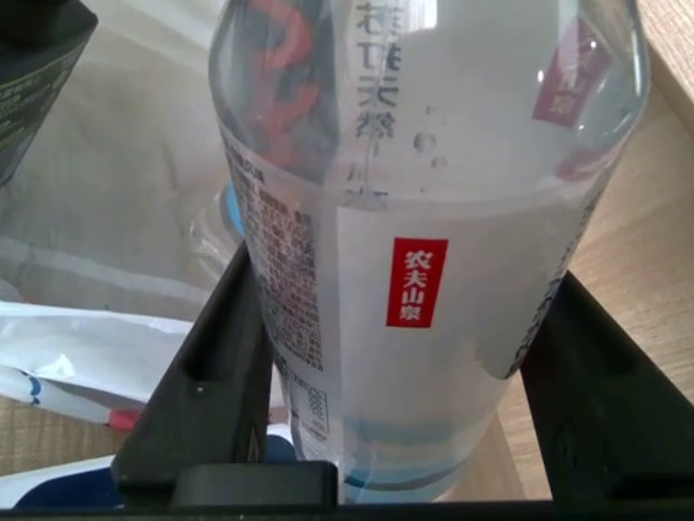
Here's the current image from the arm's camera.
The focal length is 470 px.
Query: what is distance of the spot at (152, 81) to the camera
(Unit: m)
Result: Somewhere near 0.296 meters.
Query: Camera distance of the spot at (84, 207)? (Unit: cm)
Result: Maybe 23.2 centimeters.
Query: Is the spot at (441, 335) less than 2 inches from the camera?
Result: no
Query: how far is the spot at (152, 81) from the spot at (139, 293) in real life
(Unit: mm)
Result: Somewhere around 147 millimeters.
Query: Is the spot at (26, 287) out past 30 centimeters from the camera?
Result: no
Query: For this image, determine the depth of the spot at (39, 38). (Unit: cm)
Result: Approximately 13.6 centimeters.
